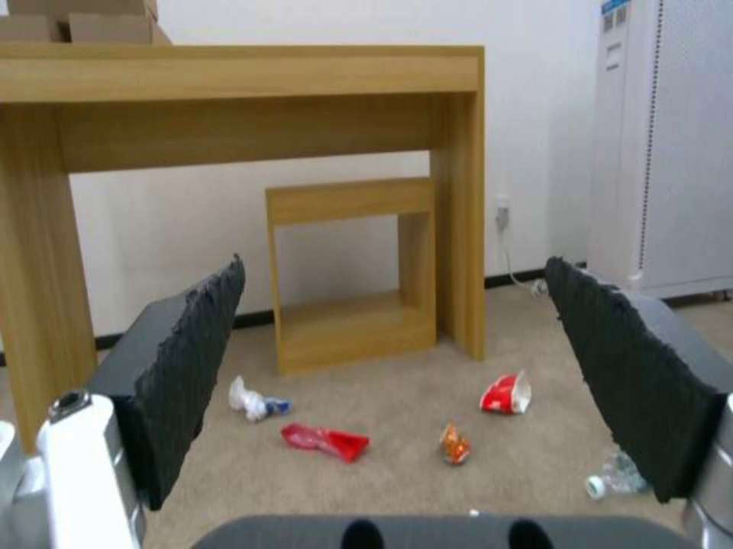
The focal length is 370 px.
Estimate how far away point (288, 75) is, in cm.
103.2
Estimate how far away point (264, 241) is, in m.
1.673
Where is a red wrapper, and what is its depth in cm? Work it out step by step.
Position in the image: (508, 395)
Edge pixels: (485, 392), (531, 392)
Apparent span = 531 - 485 = 46 px
Real span: about 12.3 cm
Depth = focal length * real span / apparent span = 370 * 12.3 / 46 = 98.9 cm
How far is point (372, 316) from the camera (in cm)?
144.9
